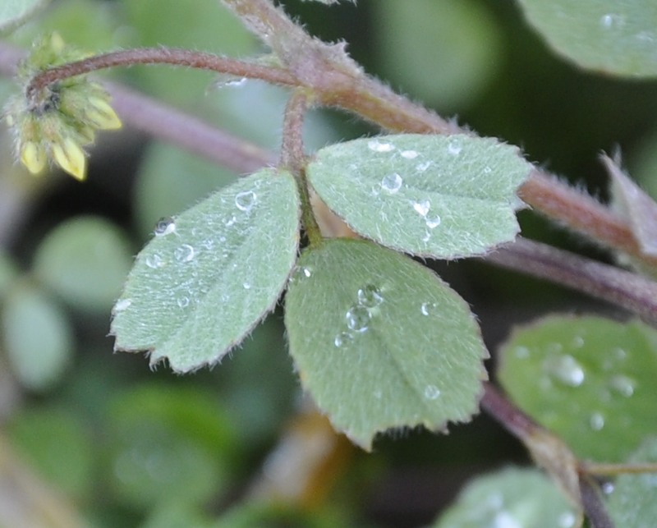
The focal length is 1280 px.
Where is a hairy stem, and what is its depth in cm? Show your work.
Pixel: (162, 57)
Edge pixels: (34, 77), (287, 72)
Size in pixels = √((287 − 34)² + (77 − 72)²) = 253 px
Real size ≈ 1.1 cm
Depth = focal length × real size / size in pixels = 1280 × 1.1 / 253 = 5.6 cm
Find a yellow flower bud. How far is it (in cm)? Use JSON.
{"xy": [71, 158], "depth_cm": 5.7}
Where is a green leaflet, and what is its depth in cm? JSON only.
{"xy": [424, 191], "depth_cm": 5.6}
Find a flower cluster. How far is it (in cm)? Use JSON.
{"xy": [57, 112], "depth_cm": 5.7}
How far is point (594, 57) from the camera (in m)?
0.068
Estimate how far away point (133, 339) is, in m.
0.056
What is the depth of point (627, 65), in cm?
6.8
